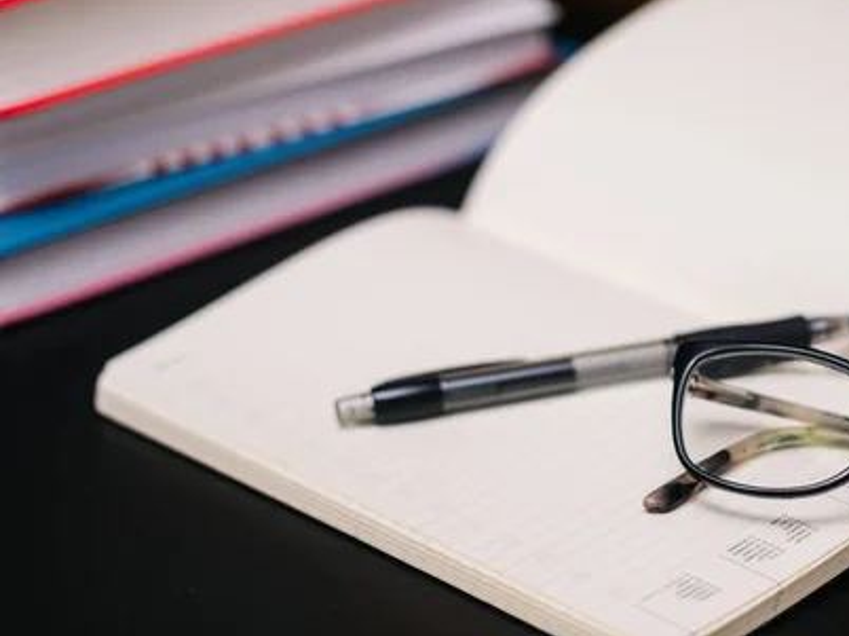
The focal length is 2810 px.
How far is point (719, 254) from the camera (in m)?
0.81
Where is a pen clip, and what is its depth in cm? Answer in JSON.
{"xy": [476, 368], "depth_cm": 75.3}
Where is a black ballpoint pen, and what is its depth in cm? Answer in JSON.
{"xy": [567, 370], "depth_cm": 75.7}
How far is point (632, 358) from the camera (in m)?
0.76
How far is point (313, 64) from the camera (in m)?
0.88
